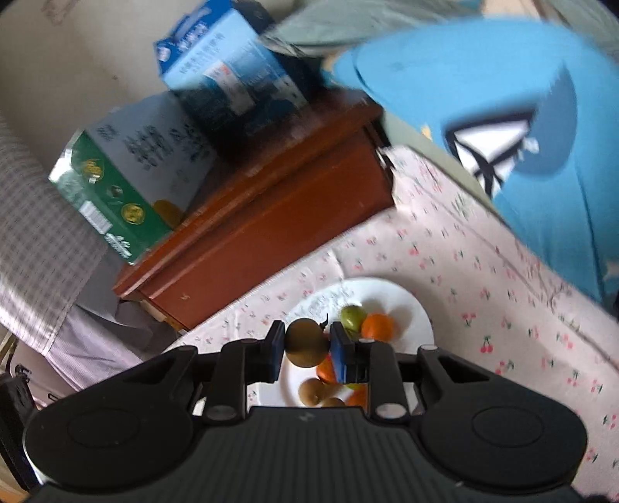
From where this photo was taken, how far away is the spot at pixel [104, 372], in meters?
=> 0.567 m
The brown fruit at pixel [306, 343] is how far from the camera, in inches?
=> 5.2 in
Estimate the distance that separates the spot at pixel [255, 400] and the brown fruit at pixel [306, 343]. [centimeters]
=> 23.9 cm
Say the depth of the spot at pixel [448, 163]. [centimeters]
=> 22.2 cm
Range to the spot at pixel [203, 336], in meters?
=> 0.469 m
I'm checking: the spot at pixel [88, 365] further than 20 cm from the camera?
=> yep
